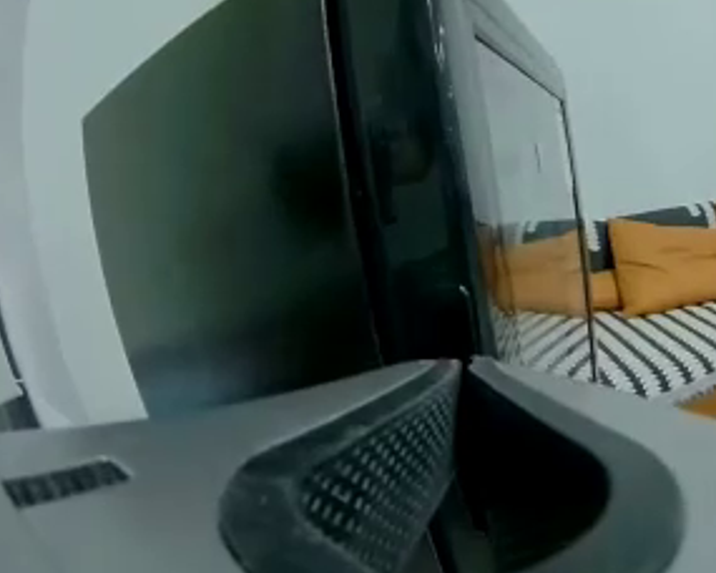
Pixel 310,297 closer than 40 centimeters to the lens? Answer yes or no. Yes
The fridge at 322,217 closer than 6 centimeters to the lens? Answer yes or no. No
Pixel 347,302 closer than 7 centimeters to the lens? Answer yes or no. No
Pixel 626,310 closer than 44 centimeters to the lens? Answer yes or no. No
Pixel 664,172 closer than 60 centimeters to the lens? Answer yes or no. No
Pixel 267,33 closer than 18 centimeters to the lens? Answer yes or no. Yes
